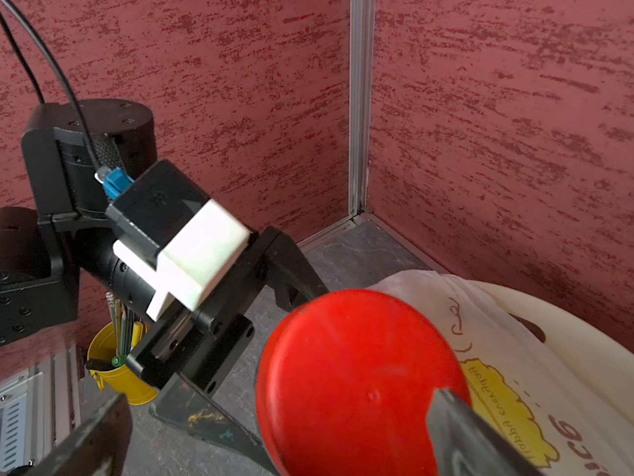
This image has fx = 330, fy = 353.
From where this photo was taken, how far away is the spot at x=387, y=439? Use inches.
3.9 in
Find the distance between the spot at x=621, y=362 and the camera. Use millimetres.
276 mm
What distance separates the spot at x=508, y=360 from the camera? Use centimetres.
31.5 cm
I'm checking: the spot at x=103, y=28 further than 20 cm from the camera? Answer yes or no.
yes
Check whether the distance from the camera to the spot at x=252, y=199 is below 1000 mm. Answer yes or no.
yes
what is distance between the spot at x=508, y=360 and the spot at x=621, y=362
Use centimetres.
7.0 cm
